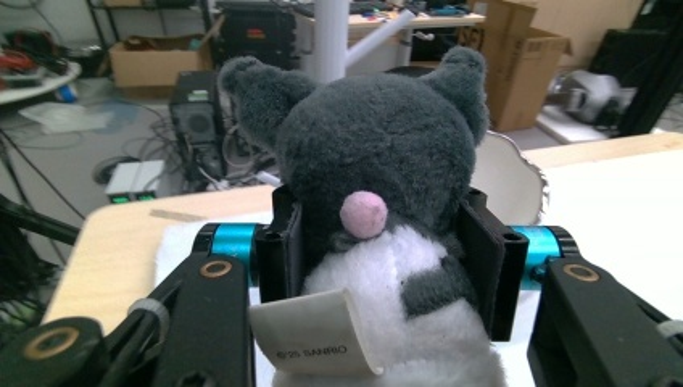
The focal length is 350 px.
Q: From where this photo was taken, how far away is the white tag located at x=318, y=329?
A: 0.065m
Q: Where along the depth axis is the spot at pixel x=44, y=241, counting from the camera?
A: 1.141m
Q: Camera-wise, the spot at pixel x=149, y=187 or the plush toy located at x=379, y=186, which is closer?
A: the plush toy located at x=379, y=186
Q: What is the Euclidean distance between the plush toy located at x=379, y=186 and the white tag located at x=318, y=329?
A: 0.034m
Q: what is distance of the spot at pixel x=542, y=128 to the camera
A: 2.219m
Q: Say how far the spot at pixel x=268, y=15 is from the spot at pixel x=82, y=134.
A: 1.398m
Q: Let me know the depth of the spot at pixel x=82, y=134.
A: 1.854m
